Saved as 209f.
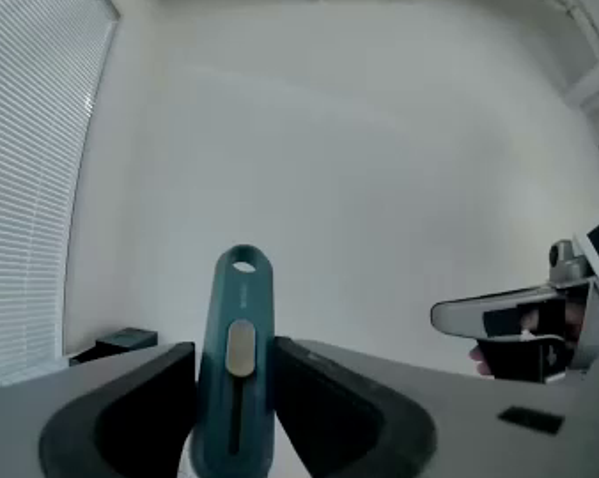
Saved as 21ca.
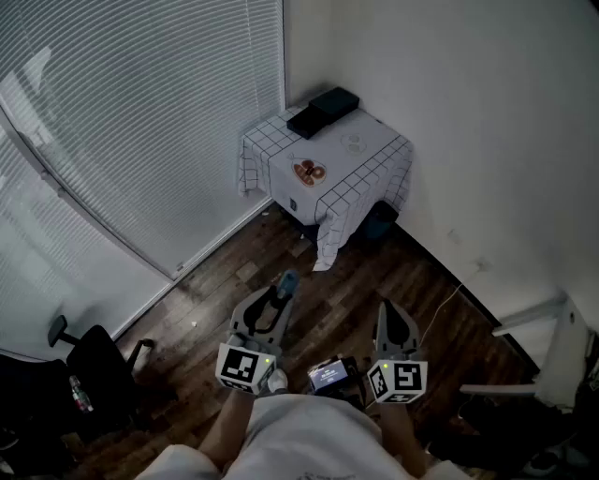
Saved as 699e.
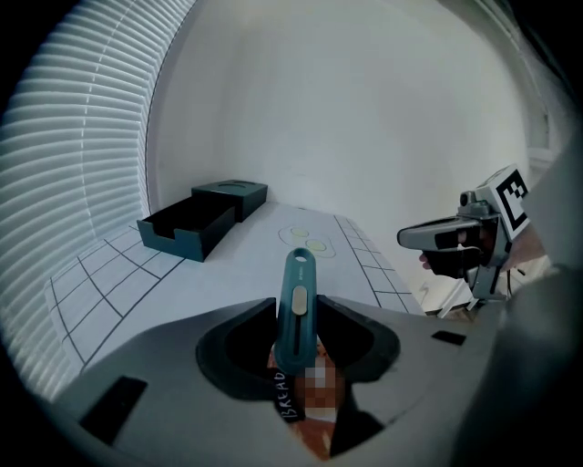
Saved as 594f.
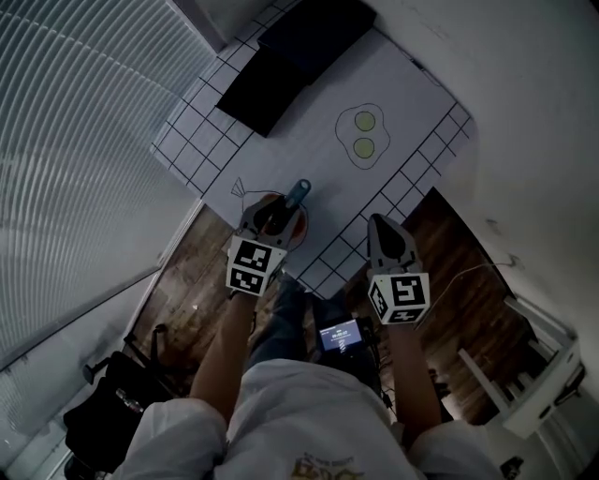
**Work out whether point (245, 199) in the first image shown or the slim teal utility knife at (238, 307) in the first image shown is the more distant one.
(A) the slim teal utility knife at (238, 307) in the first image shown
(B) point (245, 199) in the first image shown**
B

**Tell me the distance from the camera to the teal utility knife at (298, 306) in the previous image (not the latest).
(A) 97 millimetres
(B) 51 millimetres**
A

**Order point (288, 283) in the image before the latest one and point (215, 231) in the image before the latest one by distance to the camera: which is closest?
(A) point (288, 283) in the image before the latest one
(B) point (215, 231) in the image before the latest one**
A

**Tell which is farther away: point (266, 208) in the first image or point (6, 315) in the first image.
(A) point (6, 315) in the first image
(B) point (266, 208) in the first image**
B

